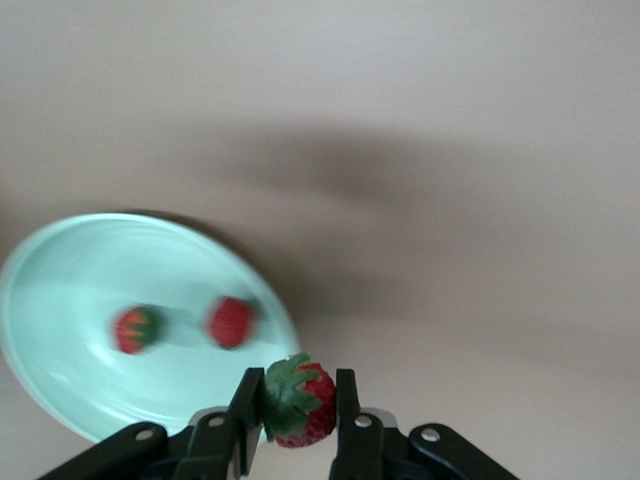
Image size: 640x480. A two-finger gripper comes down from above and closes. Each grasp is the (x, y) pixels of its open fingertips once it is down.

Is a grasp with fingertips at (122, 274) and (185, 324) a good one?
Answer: No

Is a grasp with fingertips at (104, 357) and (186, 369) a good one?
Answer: No

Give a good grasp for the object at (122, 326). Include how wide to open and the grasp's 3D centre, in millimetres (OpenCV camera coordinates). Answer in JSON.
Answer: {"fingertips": [[109, 301], [171, 349]], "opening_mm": 53, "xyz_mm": [-128, 57, 271]}

